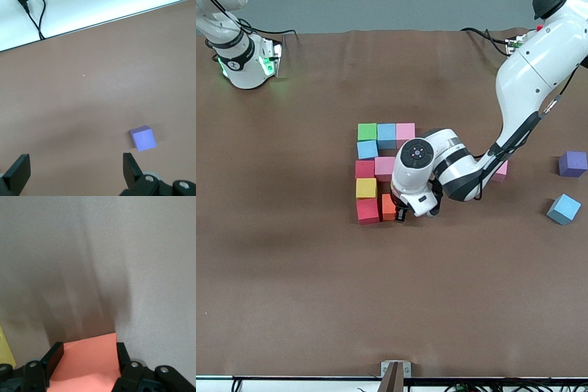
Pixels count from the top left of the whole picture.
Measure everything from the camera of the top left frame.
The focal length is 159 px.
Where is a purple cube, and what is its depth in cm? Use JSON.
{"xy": [143, 138], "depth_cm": 49.7}
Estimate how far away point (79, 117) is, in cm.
57.2
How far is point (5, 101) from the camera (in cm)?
59.5
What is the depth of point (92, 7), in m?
0.555
